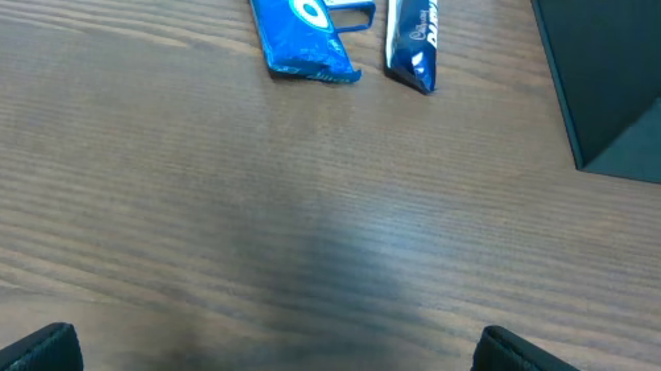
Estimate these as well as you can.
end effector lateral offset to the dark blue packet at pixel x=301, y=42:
1.7 cm right
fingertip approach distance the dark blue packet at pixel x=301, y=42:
19.6 cm
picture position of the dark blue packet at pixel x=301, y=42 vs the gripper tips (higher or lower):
higher
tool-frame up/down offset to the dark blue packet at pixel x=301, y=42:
4.2 cm up
